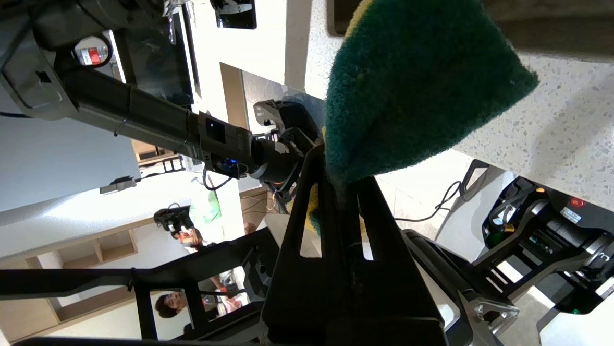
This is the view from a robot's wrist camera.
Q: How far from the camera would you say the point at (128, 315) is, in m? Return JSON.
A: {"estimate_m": 3.346}
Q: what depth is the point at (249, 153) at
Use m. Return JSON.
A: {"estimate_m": 0.625}
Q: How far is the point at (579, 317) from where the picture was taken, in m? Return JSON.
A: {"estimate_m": 0.862}
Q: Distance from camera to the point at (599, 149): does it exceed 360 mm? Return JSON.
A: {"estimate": false}
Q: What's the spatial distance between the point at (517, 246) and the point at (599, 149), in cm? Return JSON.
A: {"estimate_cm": 80.6}
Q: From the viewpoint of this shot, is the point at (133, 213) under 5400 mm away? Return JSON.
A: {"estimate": true}
